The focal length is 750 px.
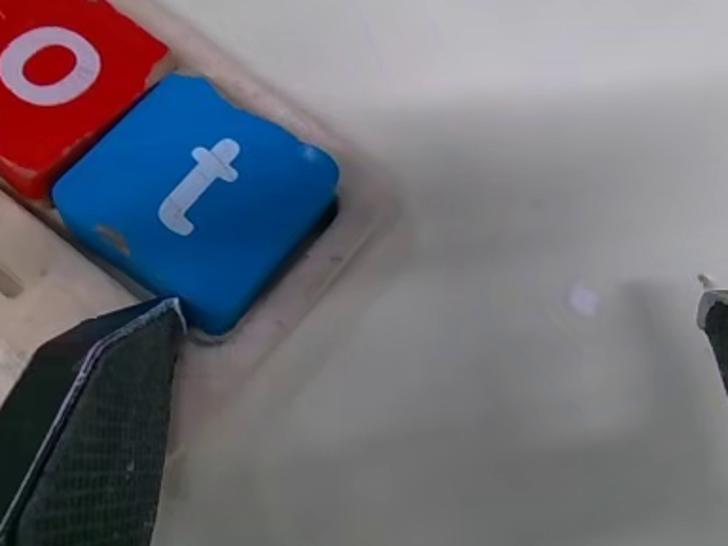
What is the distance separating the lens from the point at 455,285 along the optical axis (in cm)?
12.2

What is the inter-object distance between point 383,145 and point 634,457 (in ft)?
0.21

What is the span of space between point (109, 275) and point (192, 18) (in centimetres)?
5.1

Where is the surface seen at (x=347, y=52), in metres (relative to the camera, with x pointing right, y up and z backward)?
(-0.003, 0.039, -0.134)

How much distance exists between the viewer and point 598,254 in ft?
0.42

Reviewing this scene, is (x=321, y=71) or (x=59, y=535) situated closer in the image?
(x=59, y=535)

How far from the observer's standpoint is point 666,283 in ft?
0.42

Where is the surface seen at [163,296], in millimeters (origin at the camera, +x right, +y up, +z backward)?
(-28, -3, -105)

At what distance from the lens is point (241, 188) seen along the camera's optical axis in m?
0.11

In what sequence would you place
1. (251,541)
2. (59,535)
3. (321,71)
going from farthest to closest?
(321,71)
(251,541)
(59,535)

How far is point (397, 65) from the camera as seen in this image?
13.5cm

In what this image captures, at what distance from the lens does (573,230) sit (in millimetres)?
131

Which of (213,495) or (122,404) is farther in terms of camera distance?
(213,495)

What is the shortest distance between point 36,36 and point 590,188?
0.315ft

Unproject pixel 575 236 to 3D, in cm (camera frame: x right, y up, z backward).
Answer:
(3.6, 0.6, -13.0)

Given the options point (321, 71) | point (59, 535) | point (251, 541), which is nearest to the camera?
point (59, 535)

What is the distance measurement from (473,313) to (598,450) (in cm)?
2.8

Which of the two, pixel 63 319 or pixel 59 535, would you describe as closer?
pixel 59 535

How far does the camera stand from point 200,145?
0.366 feet

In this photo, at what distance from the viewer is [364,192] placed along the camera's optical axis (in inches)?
4.87

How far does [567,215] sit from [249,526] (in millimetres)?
74

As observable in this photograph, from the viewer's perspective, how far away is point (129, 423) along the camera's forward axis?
0.263 feet

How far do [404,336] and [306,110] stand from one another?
4.2 cm
